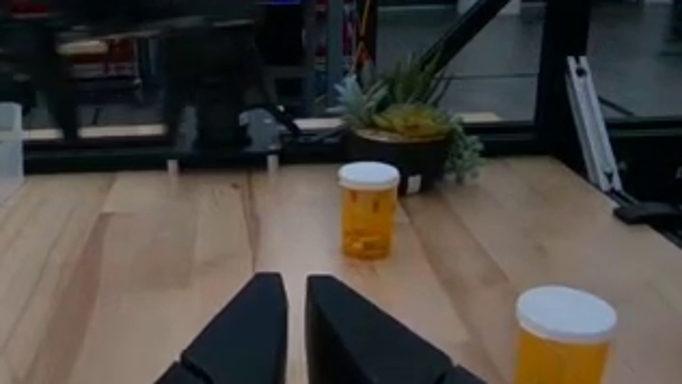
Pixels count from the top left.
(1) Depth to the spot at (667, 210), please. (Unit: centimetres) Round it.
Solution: ~64 cm
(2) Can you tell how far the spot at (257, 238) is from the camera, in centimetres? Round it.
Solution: ~58 cm
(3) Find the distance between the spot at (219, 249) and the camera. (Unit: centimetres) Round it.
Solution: ~56 cm
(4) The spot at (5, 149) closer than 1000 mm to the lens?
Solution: yes
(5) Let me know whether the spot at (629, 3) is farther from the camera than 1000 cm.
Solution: no
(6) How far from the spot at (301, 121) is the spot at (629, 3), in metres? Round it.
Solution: ~4.89 m
